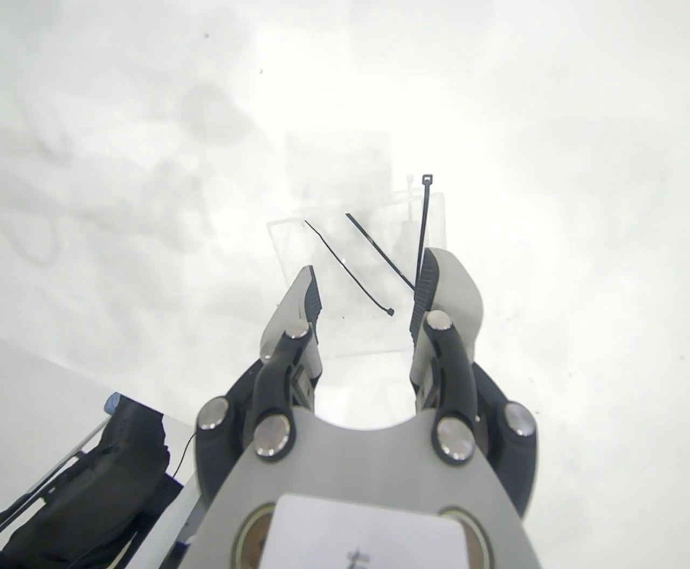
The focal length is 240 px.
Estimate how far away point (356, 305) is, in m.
0.182
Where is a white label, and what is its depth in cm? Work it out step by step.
Pixel: (312, 532)
Edge pixels: (269, 531), (463, 531)
Apparent size = 463 - 269 = 194 px
Physical size: about 3.8 cm
Depth = focal length * physical size / apparent size = 240 * 3.8 / 194 = 4.7 cm
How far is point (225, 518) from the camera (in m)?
0.050
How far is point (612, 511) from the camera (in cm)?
24.3
